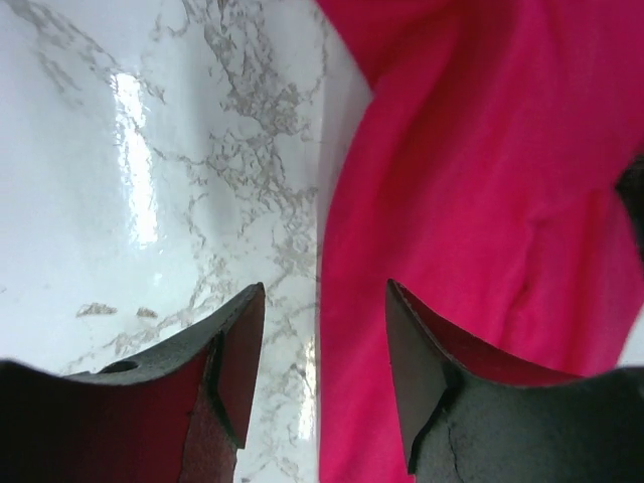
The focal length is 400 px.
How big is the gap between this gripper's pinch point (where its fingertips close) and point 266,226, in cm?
4.5

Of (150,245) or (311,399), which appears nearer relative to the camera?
(150,245)

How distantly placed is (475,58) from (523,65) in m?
0.02

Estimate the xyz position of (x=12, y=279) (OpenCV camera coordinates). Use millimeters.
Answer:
(-129, 15, 159)

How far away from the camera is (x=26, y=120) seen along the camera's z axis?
5.29 inches

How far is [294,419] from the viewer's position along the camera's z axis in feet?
0.79

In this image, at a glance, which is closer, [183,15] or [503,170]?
[183,15]

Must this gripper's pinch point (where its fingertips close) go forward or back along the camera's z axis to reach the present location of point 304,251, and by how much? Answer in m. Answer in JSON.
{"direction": "forward", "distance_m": 0.036}

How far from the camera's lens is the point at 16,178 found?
0.466ft

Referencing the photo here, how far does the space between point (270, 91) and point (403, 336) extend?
101 mm

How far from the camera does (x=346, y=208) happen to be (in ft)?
0.56

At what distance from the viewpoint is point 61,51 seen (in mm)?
128

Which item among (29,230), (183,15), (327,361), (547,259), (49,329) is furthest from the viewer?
(327,361)

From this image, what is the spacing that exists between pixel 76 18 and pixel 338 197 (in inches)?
4.36

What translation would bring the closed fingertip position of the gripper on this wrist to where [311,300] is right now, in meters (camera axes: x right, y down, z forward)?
(-0.007, 0.010, 0.051)

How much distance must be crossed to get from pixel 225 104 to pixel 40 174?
2.86 inches

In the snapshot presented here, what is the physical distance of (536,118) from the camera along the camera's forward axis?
0.538 feet

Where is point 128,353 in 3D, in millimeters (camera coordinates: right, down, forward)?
(-96, 54, 189)

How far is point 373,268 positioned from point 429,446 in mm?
95

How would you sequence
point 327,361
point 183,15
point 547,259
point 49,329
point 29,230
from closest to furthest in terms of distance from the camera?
point 183,15 → point 29,230 → point 49,329 → point 547,259 → point 327,361

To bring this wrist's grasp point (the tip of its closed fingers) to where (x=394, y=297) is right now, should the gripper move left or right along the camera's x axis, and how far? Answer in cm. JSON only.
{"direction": "right", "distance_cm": 2.4}

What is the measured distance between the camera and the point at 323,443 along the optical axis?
0.25 m

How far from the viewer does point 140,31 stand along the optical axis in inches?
5.13

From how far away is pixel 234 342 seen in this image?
101mm

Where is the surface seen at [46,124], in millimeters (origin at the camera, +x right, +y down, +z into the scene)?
(-98, -42, 136)

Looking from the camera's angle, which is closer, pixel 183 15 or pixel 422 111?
pixel 183 15
